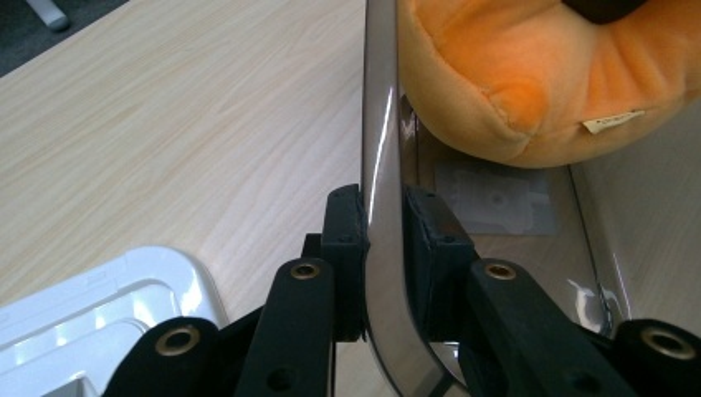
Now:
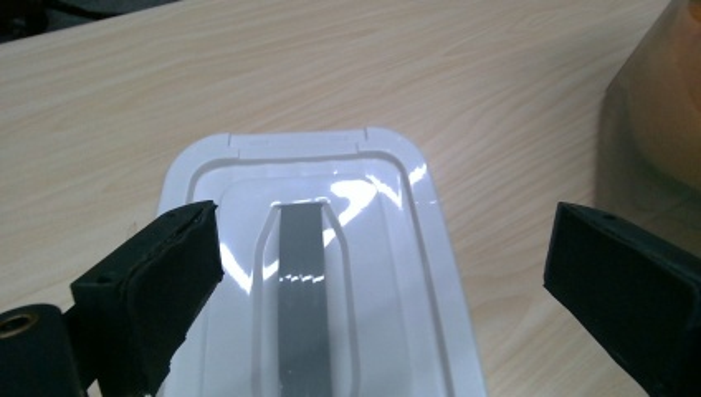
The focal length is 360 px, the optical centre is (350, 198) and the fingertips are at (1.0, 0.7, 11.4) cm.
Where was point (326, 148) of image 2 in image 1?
[85, 296]
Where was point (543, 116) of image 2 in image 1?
[334, 153]
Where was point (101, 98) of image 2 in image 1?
out of view
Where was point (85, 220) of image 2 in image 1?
out of view
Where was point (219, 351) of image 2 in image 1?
out of view
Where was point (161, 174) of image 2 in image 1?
out of view
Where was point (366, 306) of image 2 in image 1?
out of view
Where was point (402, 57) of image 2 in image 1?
[170, 131]
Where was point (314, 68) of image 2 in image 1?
[68, 185]
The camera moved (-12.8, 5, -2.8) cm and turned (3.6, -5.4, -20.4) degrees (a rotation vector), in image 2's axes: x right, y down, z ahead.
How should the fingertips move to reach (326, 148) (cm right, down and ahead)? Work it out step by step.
Match in image 1: (85, 296)
Lens distortion: small
With the camera's turn undone = (85, 296) rotated by (-3.6, 5.4, 20.4) degrees = (111, 225)
Parallax in x = 111 - 326 = -215 px
Pixels from centre = 111 - 350 = -239 px
Depth = (focal length · move right - pixels from centre · move ahead) / parallax = (360 · (-12.8) - (-239) · (-2.8)) / (-215) = (-4608 - 669.2) / (-215) = -5277.2 / (-215) = 24.5 cm
Right of the camera = (x - centre x) · depth / focal length = (326 - 350) · 24.5 / 360 = -1.6 cm
Down from the camera = (y - centre y) · depth / focal length = (148 - 198) · 24.5 / 360 = -3.4 cm
Offset = (right, down, depth) - fingertips = (-1.6, -3.4, 24.5) - (1.0, 0.7, 11.4) = (-2.6, -4.1, 13.1) cm
If I closed now, would that point be between the fingertips? no
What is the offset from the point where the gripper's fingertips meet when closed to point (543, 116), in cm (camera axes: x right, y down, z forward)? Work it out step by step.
Match in image 1: (334, 153)
Lens distortion: small
With the camera's turn undone = (334, 153) rotated by (-3.6, 5.4, 20.4) degrees = (380, 179)
Parallax in x = 380 - 543 = -163 px
Pixels from centre = 380 - 350 = 30 px
Depth = (focal length · move right - pixels from centre · move ahead) / parallax = (360 · (-12.8) - 30 · (-2.8)) / (-163) = (-4608 - (-84)) / (-163) = -4524 / (-163) = 27.8 cm
Right of the camera = (x - centre x) · depth / focal length = (543 - 350) · 27.8 / 360 = 14.9 cm
Down from the camera = (y - centre y) · depth / focal length = (116 - 198) · 27.8 / 360 = -6.3 cm
Offset = (right, down, depth) - fingertips = (14.9, -6.3, 27.8) - (1.0, 0.7, 11.4) = (13.9, -7.0, 16.4) cm
If I closed now, would that point be between the fingertips? no
